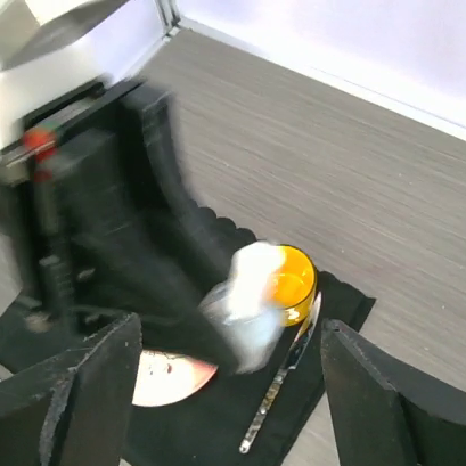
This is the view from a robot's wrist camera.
<question>Is it the small bottle or the yellow cup that is farther from the gripper's fingertips?</question>
<answer>yellow cup</answer>
<question>To end up at the white cap @ x=259, y=261, does the yellow cup have to move farther from the camera or closer to it?</question>
<answer>closer</answer>
<question>Going sideways, which direction moves the gripper away from the white cap @ x=259, y=261: right or left?</question>
<answer>left</answer>
